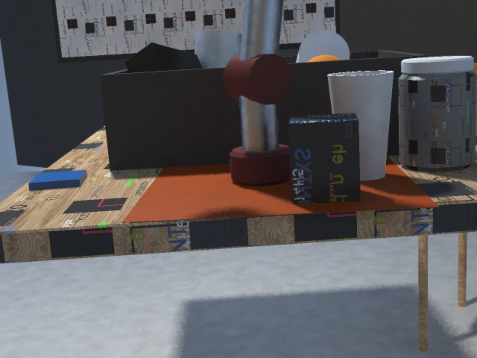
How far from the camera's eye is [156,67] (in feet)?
2.861

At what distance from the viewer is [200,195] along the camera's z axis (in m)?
0.652

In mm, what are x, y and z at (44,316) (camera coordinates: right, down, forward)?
(-732, 518, 2427)

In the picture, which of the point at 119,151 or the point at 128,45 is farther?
the point at 128,45

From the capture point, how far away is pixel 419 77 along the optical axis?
678mm

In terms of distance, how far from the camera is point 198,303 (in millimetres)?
2460

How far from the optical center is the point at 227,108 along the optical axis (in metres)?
0.794

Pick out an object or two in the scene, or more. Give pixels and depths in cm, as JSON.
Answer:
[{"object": "box", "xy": [324, 158], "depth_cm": 58.5}, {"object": "jar", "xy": [437, 113], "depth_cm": 67.4}]

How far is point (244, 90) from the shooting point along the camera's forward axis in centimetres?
66.2

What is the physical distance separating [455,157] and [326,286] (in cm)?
191.4

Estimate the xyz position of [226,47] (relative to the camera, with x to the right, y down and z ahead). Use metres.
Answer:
(-0.018, -0.197, 0.965)

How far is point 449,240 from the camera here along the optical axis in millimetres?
2995

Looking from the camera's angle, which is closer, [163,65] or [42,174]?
[42,174]

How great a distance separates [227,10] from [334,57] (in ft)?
1.757

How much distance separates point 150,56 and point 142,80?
9.7 cm

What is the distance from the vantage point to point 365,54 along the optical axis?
105.4cm

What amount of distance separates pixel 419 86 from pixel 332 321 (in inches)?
65.81
